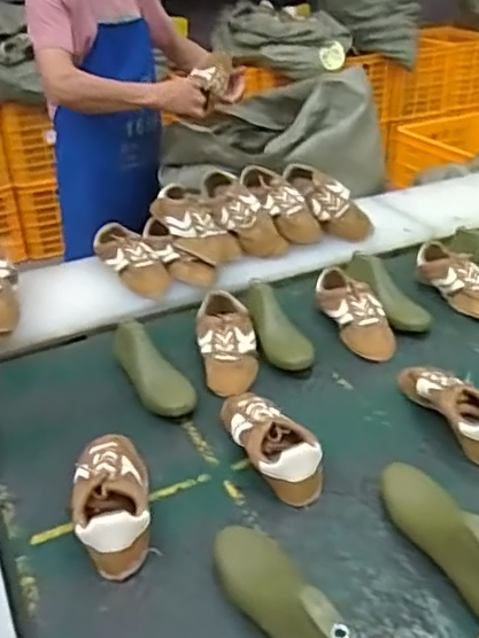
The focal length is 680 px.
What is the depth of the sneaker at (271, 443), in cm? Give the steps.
Opposite edges: (233, 396), (318, 498)
Real size across the view: about 18.2 cm
Size in pixels = sqrt((318 - 233)^2 + (498 - 396)^2) = 133 px
Distance from the camera = focal length * real size / size in pixels = 680 * 18.2 / 133 = 93.1 cm
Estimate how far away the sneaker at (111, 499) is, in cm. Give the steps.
Opposite edges: (111, 434), (110, 580)
Real size across the view: about 18.0 cm
Size in pixels = sqrt((111 - 110)^2 + (580 - 434)^2) = 146 px
Distance from the camera = focal length * real size / size in pixels = 680 * 18.0 / 146 = 83.8 cm
